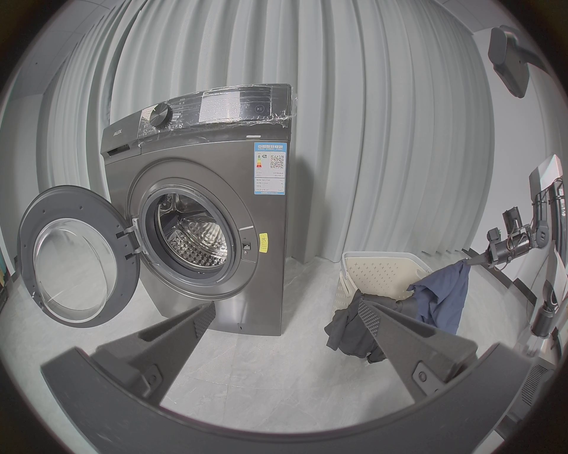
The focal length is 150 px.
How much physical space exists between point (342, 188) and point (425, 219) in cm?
85.6

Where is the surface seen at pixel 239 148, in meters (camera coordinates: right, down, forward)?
(-0.093, -0.165, 0.296)

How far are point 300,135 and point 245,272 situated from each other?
2.603 feet

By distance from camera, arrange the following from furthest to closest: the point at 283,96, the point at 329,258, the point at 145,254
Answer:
the point at 329,258 > the point at 145,254 > the point at 283,96

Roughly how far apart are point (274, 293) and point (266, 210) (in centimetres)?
27.7

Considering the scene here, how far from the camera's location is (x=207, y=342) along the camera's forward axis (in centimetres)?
53.0

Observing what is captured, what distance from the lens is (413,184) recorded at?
0.893m

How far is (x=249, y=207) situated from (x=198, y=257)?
40.0 cm

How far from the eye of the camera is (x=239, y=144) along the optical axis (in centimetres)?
29.2

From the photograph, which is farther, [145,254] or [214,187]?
[145,254]

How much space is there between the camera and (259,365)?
18.59 inches

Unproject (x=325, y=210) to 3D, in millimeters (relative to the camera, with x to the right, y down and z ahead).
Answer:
(286, -109, 1030)

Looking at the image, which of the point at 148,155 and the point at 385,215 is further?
the point at 385,215

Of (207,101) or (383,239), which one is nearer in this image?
(207,101)

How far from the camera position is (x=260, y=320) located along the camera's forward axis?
53.0 cm

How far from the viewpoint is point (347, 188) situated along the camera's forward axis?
889 mm

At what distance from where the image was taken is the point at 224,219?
0.371 metres

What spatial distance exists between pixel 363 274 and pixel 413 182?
2.723 ft

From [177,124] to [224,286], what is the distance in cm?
47.1

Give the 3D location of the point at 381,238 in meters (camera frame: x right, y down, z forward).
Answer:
(0.744, 0.088, 1.047)

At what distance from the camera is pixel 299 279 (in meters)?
0.966

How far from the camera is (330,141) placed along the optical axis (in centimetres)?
83.8

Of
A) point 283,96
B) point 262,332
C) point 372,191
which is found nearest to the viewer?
point 283,96
